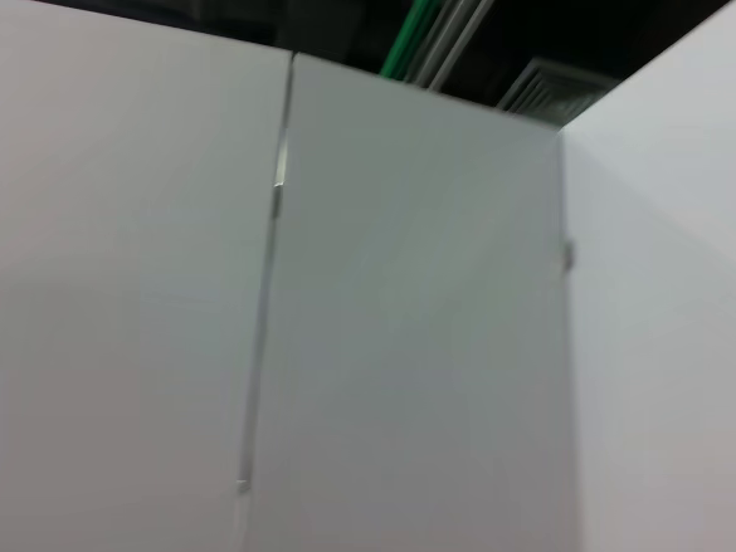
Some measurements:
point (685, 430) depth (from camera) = 78.8 cm
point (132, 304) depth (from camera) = 80.1 cm
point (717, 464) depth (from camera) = 74.5 cm
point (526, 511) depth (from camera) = 88.8 cm
